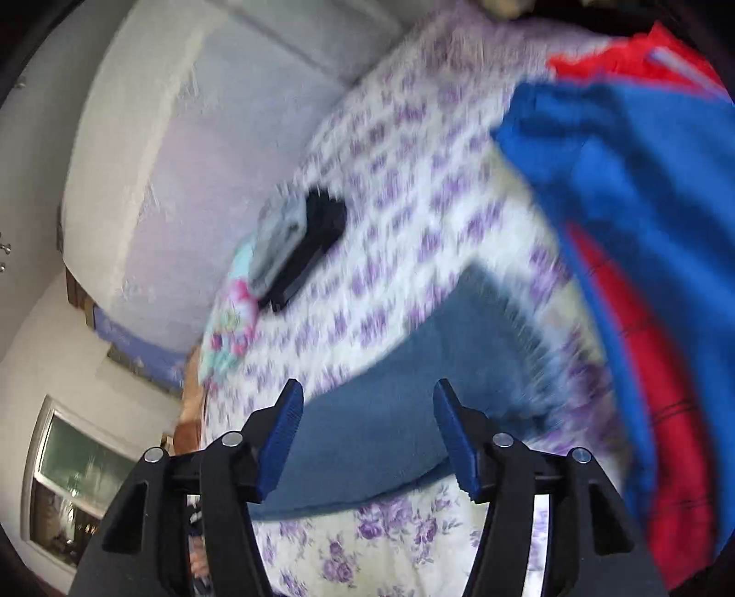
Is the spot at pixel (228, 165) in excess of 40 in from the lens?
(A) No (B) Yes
A

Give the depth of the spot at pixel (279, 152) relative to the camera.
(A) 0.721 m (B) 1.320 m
A

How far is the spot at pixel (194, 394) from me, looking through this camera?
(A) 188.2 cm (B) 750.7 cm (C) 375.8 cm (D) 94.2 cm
D

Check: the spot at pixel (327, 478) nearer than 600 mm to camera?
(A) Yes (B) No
A

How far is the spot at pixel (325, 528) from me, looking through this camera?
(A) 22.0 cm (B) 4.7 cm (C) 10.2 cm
A

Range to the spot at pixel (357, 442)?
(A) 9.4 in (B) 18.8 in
A

